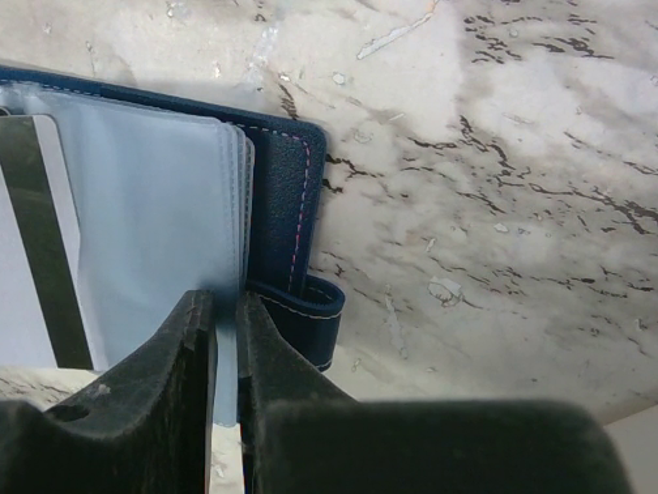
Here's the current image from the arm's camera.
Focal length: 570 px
> how much behind the point at (381, 8) is the point at (110, 145)
21 mm.
> Guess how far the point at (626, 346) is from the lens.
142 mm.
> What depth does the camera see the point at (500, 205) at?
131 mm.
